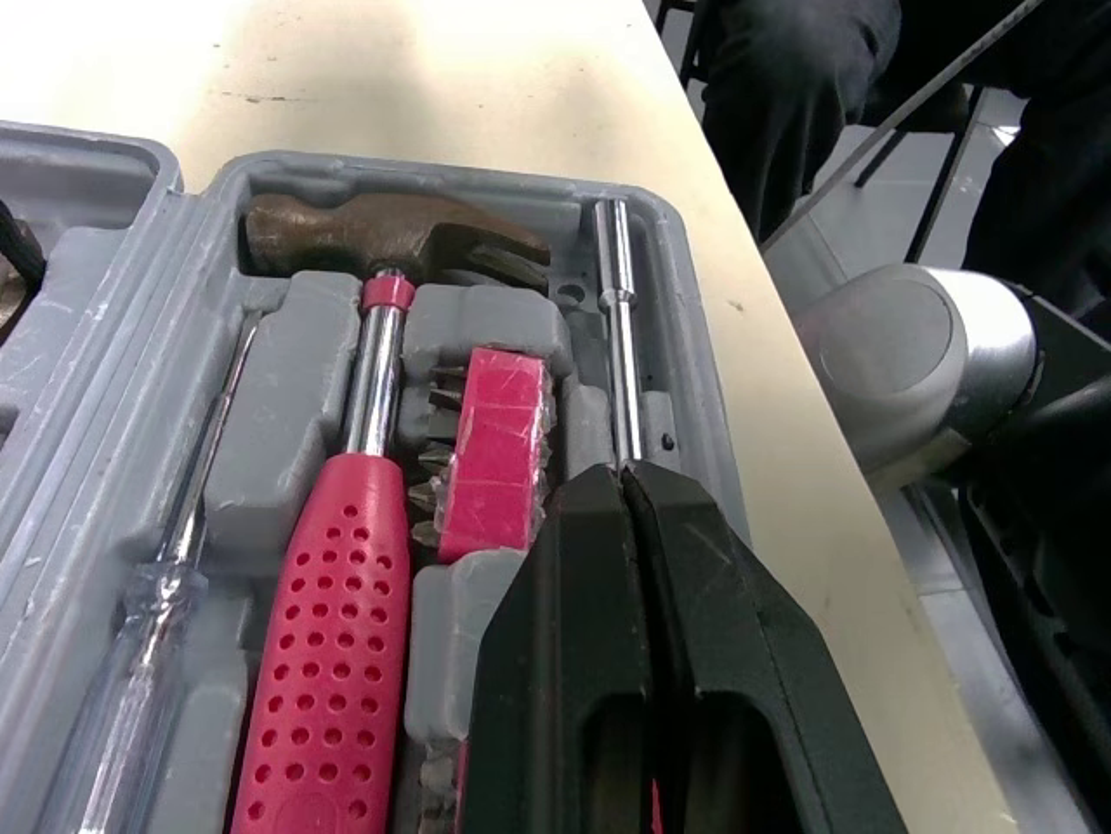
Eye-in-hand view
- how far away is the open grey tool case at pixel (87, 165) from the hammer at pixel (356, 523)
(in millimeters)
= 123
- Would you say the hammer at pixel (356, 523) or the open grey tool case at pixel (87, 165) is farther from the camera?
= open grey tool case
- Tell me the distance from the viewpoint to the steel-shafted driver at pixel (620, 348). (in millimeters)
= 153
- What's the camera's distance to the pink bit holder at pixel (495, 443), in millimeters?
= 133
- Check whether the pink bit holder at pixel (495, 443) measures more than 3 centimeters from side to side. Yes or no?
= No.
